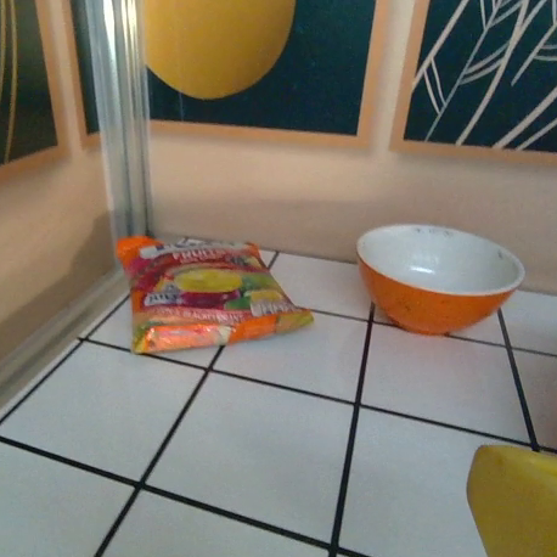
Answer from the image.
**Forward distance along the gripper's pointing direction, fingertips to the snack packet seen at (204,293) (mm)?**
251 millimeters

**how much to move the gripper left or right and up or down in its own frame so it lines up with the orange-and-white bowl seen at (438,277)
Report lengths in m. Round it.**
Right: 0.17 meters, down: 0.09 meters

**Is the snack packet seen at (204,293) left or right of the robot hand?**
Left

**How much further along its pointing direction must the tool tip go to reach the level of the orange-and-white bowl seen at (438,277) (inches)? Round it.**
11 inches

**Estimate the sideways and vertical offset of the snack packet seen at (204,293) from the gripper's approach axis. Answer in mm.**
Left: 14 millimeters, down: 86 millimeters

